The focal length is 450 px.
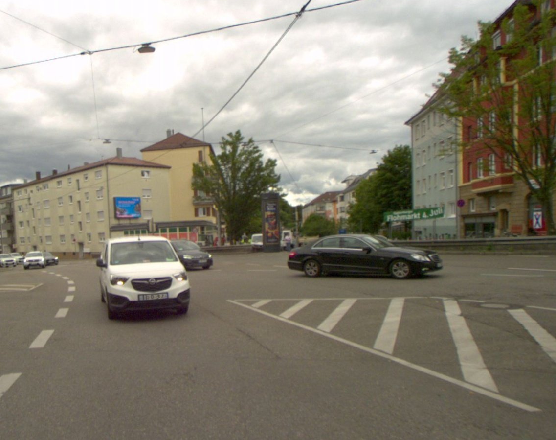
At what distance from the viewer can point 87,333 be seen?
26.4 ft

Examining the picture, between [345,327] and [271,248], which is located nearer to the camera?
[345,327]

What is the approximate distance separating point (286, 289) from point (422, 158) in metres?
48.9

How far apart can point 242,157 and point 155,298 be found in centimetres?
3268

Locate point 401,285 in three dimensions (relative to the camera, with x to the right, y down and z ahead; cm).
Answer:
(338, 198, 1467)

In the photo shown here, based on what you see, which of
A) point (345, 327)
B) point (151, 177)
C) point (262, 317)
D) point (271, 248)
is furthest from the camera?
point (151, 177)

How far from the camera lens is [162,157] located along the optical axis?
6448 centimetres

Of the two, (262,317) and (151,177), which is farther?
(151,177)

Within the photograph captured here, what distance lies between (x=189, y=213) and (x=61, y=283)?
4603 centimetres

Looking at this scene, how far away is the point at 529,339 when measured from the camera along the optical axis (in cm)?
791

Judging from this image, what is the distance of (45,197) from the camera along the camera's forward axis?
2584 inches

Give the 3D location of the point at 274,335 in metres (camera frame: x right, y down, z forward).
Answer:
(-0.14, 2.05, 8.10)

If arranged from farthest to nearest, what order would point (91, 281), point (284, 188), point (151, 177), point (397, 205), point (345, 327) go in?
1. point (397, 205)
2. point (151, 177)
3. point (284, 188)
4. point (91, 281)
5. point (345, 327)

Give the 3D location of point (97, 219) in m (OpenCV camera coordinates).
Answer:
(-24.84, -0.39, 57.27)

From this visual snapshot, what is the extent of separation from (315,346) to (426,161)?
2165 inches

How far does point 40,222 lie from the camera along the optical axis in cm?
6712

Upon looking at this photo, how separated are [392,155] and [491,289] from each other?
57.4 m

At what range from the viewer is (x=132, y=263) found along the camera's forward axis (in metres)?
10.9

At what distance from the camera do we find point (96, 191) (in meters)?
57.2

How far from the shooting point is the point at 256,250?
38.7 meters

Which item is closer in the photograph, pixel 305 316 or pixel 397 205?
pixel 305 316

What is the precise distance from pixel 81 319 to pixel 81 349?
10.5 feet

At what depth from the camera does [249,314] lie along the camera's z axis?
10.1 metres
